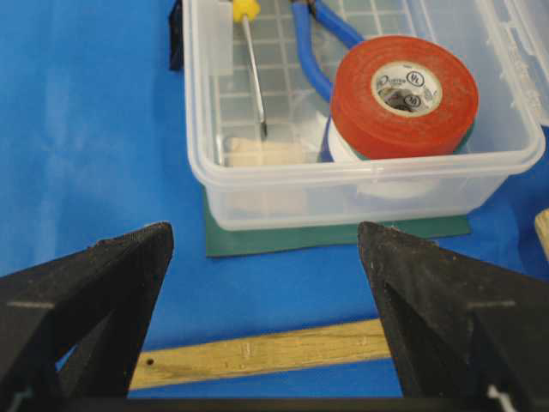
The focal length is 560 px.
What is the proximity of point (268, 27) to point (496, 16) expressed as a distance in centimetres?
16.1

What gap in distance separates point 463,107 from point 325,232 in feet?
0.350

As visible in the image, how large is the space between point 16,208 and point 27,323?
0.281 m

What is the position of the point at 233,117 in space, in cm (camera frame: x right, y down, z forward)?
(-2.5, -6.5, 37.5)

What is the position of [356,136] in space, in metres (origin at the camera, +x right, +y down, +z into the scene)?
(0.044, -0.040, 0.284)

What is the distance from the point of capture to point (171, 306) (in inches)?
12.33

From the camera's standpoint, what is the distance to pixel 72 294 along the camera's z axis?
9.5 cm

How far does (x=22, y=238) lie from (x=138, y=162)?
82mm

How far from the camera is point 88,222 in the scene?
335mm

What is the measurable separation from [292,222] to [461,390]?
0.220 metres

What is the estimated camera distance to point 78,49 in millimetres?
399

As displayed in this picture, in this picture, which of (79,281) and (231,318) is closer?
(79,281)

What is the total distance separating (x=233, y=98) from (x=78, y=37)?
12.6cm

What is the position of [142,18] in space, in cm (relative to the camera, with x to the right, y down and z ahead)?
(-9.5, -14.6, 41.5)

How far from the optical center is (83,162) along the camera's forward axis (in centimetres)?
35.5

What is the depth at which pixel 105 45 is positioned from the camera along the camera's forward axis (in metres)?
0.401

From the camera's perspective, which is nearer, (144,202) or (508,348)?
(508,348)

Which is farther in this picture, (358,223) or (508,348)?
(358,223)

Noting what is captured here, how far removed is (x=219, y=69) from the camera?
383mm

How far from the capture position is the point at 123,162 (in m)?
0.356

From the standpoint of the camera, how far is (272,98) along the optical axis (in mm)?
384
